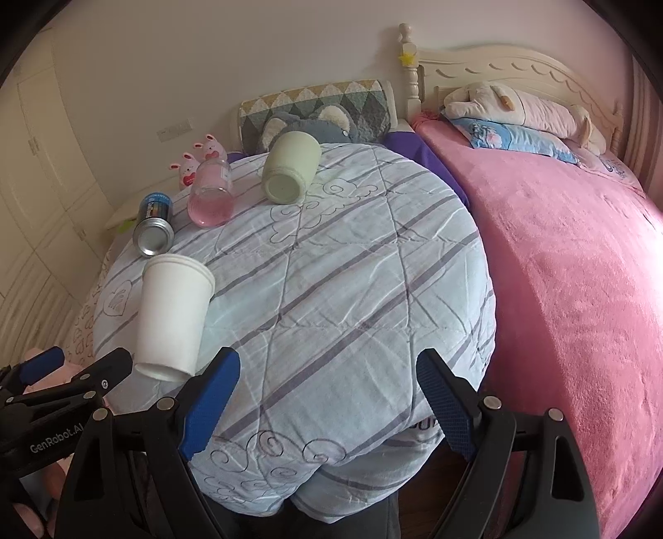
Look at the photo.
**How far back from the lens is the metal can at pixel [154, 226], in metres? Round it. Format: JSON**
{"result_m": 0.29}

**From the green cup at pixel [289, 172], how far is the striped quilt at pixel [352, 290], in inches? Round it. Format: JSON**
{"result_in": 7}

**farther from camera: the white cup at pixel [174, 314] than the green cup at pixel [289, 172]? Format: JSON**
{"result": false}

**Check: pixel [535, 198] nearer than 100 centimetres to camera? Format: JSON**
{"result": true}

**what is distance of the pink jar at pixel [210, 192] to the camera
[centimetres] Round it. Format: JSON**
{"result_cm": 30}

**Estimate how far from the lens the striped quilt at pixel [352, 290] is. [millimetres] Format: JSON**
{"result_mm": 218}

